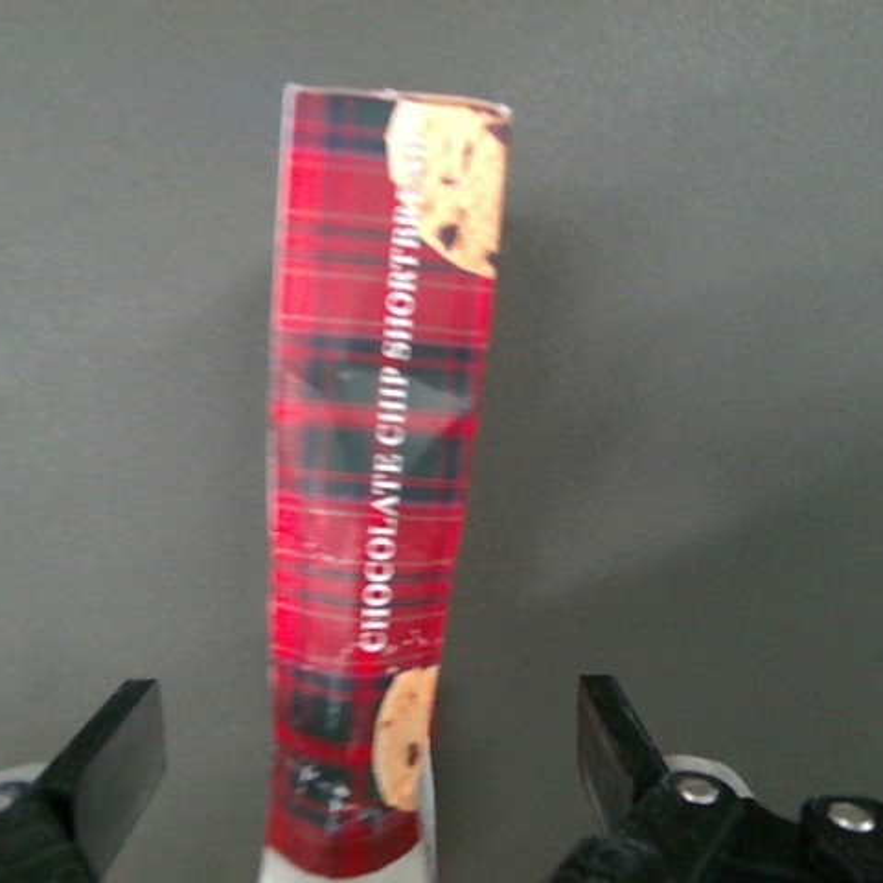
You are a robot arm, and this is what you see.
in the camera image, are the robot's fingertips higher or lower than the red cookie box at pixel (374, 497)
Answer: lower
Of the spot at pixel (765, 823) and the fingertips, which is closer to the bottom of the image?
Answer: the spot at pixel (765, 823)
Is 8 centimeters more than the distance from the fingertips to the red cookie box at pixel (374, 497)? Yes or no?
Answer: yes
